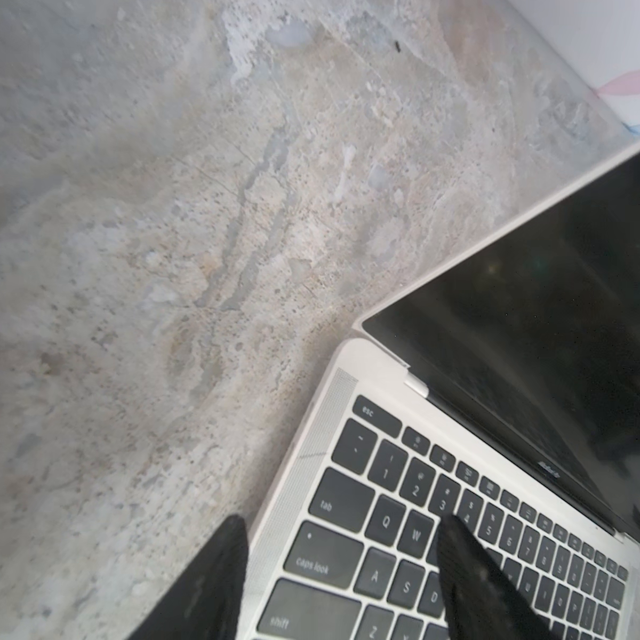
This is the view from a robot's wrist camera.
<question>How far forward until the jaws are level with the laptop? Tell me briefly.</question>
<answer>Looks like 5.3 cm.</answer>
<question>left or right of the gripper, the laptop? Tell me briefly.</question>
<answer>Easy: right.</answer>
